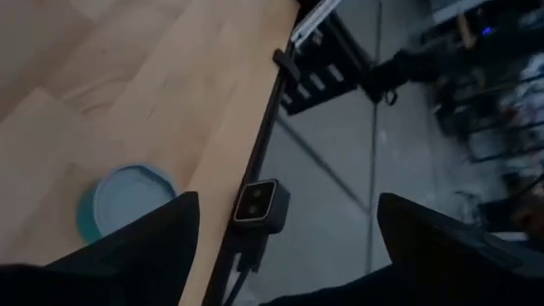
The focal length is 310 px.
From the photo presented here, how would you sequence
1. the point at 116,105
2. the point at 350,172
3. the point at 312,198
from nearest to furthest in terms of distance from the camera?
the point at 116,105, the point at 312,198, the point at 350,172

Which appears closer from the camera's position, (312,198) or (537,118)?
(312,198)

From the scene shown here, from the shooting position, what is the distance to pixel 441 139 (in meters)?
4.587

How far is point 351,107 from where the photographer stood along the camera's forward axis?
2744mm

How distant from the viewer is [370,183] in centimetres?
263.4

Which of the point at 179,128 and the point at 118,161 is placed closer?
the point at 118,161

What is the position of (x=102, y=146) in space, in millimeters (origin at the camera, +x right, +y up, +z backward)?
(-134, 5, -241)

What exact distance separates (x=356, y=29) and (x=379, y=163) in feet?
4.423

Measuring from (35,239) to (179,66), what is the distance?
0.201m

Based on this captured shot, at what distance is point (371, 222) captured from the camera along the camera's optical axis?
96.84 inches

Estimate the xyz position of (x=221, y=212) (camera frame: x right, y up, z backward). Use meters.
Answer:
(-0.051, -0.060, -0.314)

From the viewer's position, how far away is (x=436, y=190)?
3.798 meters

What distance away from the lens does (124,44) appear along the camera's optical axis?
0.279m

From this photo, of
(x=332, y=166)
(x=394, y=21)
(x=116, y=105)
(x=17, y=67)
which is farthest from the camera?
(x=394, y=21)

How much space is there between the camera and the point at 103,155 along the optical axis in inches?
9.42

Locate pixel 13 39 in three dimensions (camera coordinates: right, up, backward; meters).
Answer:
(-0.182, 0.080, -0.214)

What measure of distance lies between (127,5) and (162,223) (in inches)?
11.46

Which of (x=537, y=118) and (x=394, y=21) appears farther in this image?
(x=394, y=21)

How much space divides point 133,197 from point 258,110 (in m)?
0.217

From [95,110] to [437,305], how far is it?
0.257 m

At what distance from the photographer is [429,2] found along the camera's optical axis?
4924 mm

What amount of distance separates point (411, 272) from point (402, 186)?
329.1 cm

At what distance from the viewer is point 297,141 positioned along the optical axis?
1979 mm
